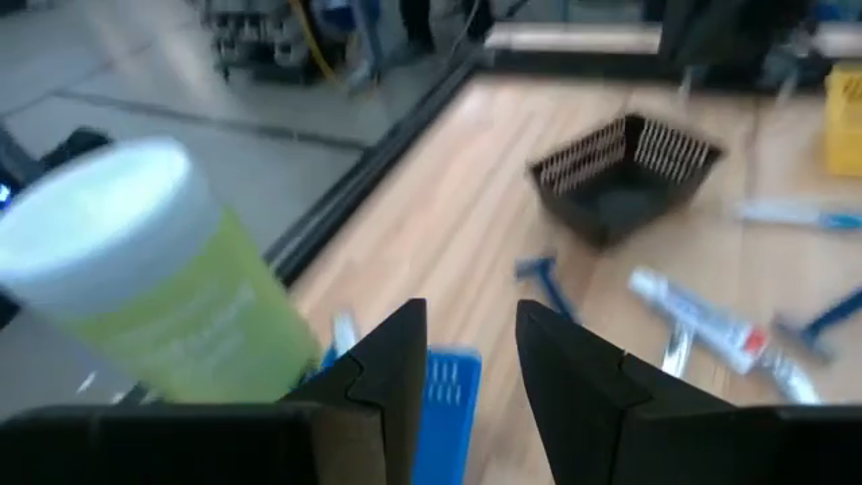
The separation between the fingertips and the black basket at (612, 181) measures 41 cm.
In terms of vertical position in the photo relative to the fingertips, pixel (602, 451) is further down.
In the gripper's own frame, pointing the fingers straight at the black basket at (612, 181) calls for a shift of 18 cm to the right and 4 cm down.
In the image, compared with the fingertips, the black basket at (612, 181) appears higher.
